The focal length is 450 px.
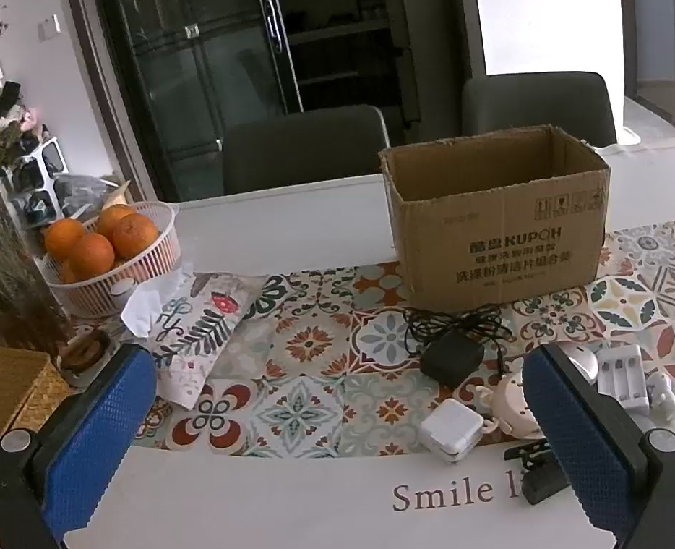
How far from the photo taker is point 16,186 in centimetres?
164.3

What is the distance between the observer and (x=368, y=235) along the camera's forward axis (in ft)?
2.190

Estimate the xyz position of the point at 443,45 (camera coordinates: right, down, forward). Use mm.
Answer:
(429, -904, 1574)

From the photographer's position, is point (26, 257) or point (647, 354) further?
point (26, 257)

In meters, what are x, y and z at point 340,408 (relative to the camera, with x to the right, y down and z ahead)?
(0.002, 0.131, 0.422)

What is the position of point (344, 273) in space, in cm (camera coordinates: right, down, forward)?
(0.9, -0.1, 60.3)

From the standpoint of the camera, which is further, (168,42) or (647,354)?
(168,42)

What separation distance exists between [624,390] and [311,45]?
1825 millimetres

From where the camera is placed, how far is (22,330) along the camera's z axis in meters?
0.483

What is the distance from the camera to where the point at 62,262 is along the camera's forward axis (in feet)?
2.131

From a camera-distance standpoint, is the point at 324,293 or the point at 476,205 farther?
the point at 324,293

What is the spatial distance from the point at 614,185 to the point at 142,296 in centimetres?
72.6

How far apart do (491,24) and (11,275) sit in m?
1.576

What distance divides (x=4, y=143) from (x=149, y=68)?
0.739 m

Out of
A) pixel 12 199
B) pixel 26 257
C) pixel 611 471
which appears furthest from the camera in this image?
pixel 12 199

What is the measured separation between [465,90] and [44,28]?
1759 mm

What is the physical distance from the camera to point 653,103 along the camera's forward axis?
2.777m

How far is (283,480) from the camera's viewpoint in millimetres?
367

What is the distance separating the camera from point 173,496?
363 mm

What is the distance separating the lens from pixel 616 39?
129.1 centimetres

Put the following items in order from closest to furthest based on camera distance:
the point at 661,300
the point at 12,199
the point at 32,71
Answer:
the point at 661,300
the point at 32,71
the point at 12,199

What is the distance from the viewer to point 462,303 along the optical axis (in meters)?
0.472
